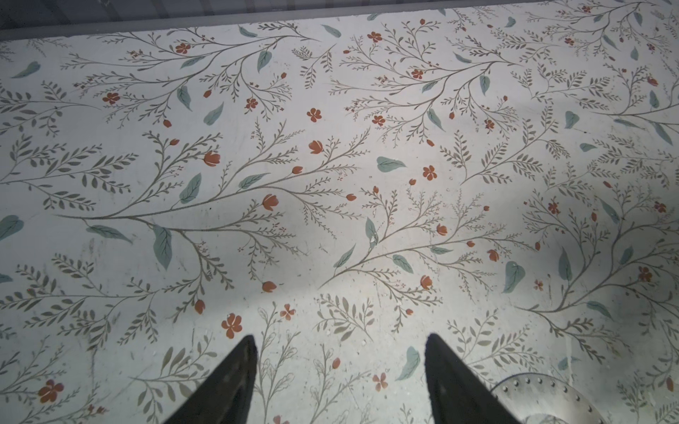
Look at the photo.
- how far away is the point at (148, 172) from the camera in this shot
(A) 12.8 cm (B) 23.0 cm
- B
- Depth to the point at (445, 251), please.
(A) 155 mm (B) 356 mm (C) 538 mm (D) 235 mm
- D
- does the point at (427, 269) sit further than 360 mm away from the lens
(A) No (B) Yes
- A
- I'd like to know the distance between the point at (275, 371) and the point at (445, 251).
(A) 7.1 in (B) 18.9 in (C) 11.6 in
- A
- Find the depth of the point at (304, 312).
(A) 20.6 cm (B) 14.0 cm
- A
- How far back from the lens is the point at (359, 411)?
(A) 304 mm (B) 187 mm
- B
